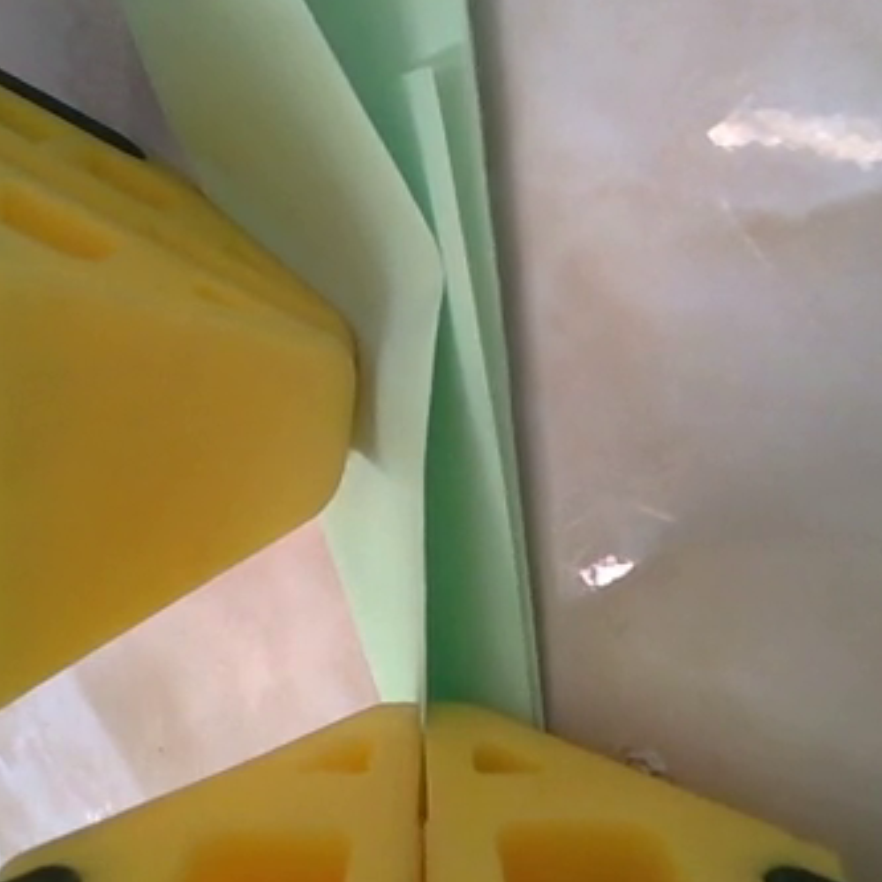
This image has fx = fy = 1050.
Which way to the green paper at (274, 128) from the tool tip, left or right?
Left
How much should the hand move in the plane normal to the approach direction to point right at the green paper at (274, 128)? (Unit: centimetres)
1.5 centimetres to the left, 4.9 centimetres up
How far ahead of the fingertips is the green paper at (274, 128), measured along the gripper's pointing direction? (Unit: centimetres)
Approximately 3.1 centimetres
